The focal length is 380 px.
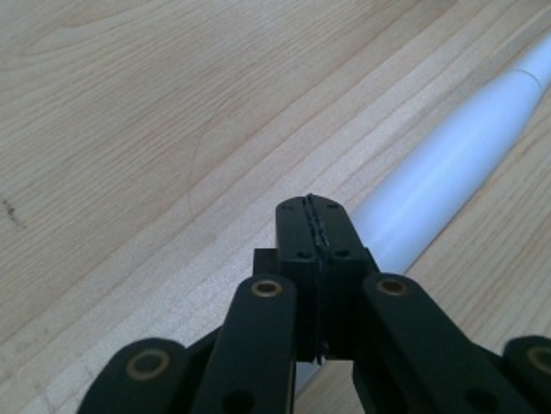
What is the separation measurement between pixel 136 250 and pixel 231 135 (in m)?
0.058

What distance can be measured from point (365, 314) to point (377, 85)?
112 mm

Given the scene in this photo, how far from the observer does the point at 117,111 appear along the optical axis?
155 mm

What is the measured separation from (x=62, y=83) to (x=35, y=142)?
0.029m

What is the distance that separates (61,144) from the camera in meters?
0.151

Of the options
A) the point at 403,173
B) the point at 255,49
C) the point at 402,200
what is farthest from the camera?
the point at 255,49

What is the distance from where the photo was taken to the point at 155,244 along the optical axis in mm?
137

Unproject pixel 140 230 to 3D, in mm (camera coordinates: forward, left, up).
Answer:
(139, 51, -9)

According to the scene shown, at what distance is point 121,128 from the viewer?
15.3 centimetres

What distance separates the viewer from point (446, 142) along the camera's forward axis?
14.0 cm

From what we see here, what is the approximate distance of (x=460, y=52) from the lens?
0.158 metres

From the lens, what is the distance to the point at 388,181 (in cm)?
13.9

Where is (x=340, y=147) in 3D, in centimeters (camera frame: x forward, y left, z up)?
(14.7, -2.5, 2.3)

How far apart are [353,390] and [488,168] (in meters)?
0.093

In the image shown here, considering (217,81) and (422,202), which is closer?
(422,202)

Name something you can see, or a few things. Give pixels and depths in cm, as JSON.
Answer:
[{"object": "toothbrush handle", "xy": [453, 163], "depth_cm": 13.6}]

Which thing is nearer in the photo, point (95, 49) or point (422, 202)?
point (422, 202)

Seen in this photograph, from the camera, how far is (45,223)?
141 mm
